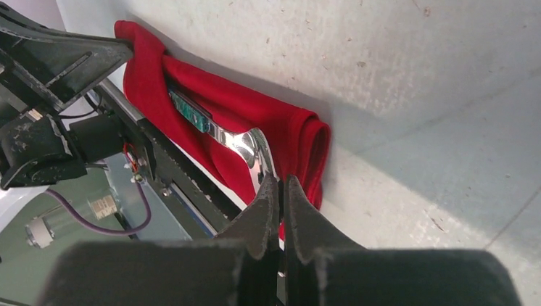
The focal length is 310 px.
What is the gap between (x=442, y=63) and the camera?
0.345 ft

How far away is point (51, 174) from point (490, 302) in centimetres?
48.3

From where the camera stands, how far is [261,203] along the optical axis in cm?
10.4

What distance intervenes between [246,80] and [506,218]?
0.501 ft

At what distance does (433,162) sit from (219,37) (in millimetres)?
151

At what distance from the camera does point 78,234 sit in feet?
2.710

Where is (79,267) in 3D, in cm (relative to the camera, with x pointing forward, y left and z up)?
(3.3, 2.0, -1.2)

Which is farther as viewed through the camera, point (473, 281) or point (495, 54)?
point (495, 54)

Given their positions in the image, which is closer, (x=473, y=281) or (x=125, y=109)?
(x=473, y=281)

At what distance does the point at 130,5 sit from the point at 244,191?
0.710 feet

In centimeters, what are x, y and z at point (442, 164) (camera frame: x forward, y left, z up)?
(12.0, -6.8, -0.4)

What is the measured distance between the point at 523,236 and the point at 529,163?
0.094 feet

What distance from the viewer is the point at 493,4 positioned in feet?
0.287

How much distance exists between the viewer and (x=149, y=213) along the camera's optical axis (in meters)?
0.518

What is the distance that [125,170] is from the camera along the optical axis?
644 millimetres

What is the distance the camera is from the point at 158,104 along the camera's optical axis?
268 millimetres

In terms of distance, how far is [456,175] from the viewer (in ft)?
0.383

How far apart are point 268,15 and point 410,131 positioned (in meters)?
0.094

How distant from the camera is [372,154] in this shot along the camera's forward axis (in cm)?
14.5

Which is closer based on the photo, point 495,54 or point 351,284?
point 351,284

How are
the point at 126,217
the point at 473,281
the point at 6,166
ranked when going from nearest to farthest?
the point at 473,281 → the point at 6,166 → the point at 126,217

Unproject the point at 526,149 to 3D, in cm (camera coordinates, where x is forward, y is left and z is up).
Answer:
(9.6, -8.2, 0.1)

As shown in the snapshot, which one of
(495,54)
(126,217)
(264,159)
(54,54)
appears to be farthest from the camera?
(126,217)
